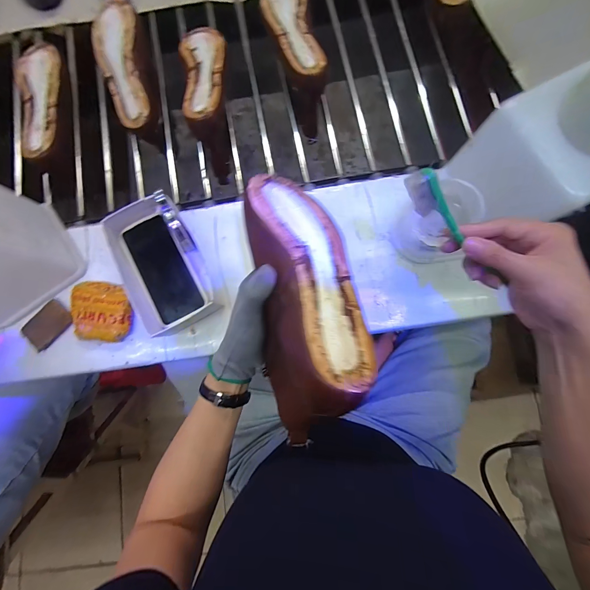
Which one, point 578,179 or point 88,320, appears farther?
point 88,320

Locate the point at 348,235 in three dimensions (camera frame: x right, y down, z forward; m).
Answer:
(0.081, -0.092, 0.448)

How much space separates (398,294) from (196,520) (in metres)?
0.36

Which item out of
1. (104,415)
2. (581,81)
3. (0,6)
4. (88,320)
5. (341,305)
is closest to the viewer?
(341,305)

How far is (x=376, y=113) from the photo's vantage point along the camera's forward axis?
2.115 feet

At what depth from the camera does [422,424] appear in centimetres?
50.3

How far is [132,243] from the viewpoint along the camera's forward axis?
43.5cm

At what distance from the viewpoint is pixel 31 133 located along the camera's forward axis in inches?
17.78

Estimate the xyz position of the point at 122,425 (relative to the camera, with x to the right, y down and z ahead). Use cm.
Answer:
(-68.3, 51.2, 114.5)

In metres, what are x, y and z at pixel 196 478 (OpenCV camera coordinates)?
(-0.100, 0.184, 0.298)

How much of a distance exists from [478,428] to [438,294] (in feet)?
1.94

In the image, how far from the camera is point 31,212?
413 millimetres

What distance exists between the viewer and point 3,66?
548 millimetres

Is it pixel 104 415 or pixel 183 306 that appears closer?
pixel 183 306

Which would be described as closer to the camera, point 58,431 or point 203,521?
point 203,521

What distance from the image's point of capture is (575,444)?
0.28 meters

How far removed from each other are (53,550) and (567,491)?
1754mm

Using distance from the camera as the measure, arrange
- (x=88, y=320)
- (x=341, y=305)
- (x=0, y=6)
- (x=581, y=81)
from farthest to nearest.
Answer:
1. (x=0, y=6)
2. (x=88, y=320)
3. (x=581, y=81)
4. (x=341, y=305)

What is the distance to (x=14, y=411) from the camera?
553 millimetres

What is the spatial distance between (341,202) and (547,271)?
277 mm

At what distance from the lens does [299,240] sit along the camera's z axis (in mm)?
258

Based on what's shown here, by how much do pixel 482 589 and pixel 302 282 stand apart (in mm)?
250

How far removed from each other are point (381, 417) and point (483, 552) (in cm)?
28.2
